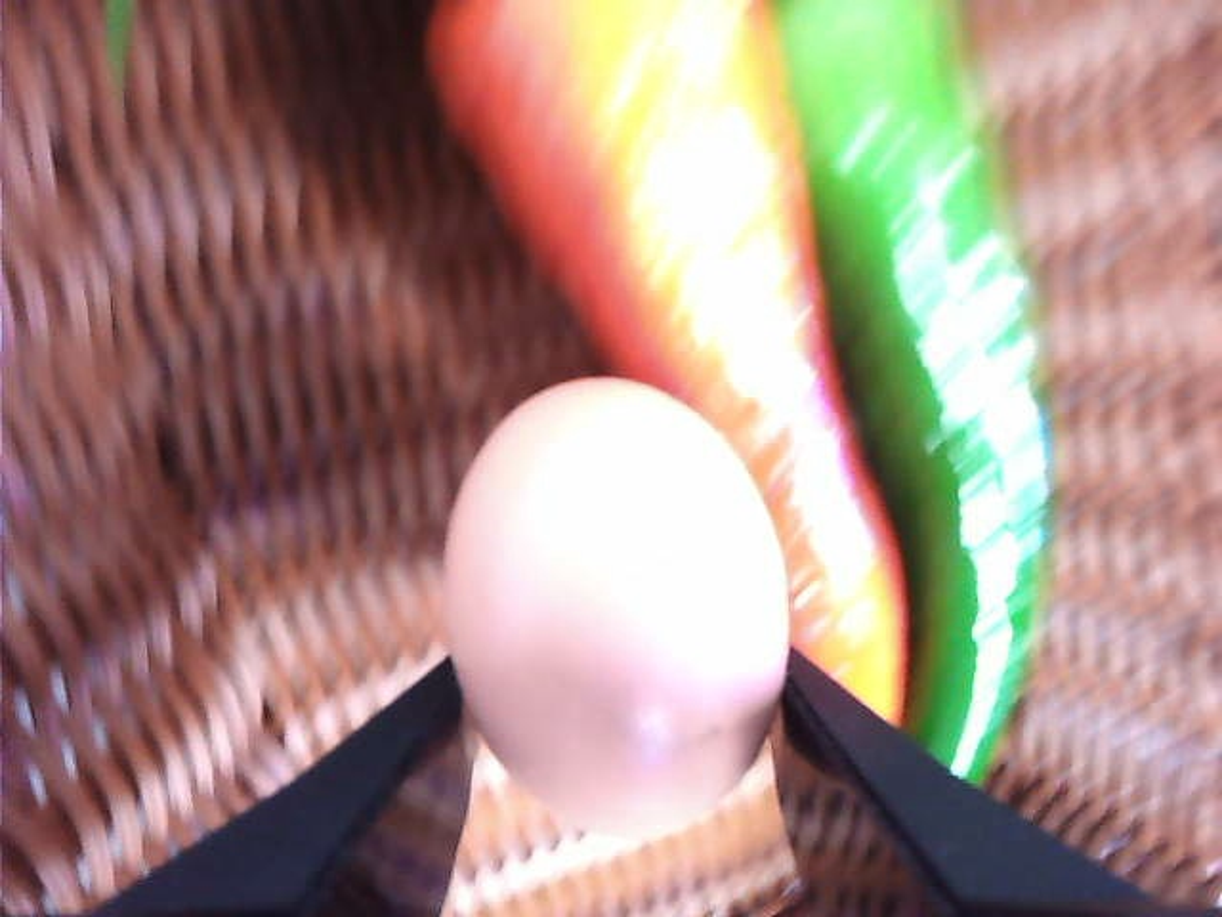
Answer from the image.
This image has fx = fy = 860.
<question>Should a rope on the green pepper near (923, 272) be pulled leftwards to centre it in the frame?</question>
<answer>Yes.</answer>
<question>If the red-orange pepper near (631, 134) rolls and bumps the green pepper near (923, 272), does the green pepper near (923, 272) get pushed right or left as the camera sees it?</question>
<answer>Right.</answer>
<question>A laser rangefinder at the camera fires one pulse that strikes both the green pepper near (923, 272) and the egg near (617, 597). Does the reflection off the green pepper near (923, 272) come back later?</question>
<answer>Yes.</answer>
